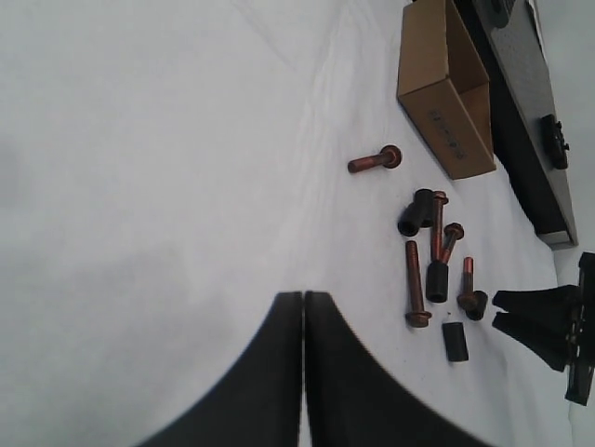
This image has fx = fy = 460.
Question: Distance of the point at (187, 96) from the lens?
1) 127 millimeters
2) 231 millimeters
Answer: 2) 231 millimeters

Question: Of the point at (87, 196) and the point at (154, 134), which lies nearer to the camera?
1) the point at (87, 196)
2) the point at (154, 134)
Answer: 1) the point at (87, 196)

Question: In this picture, how far from the camera is the point at (408, 226)?
1) 685 millimeters
2) 401 millimeters
3) 235 millimeters
Answer: 2) 401 millimeters

Question: which of the point at (416, 33) and the point at (37, 263) does the camera see from farther away
1) the point at (416, 33)
2) the point at (37, 263)
Answer: 1) the point at (416, 33)

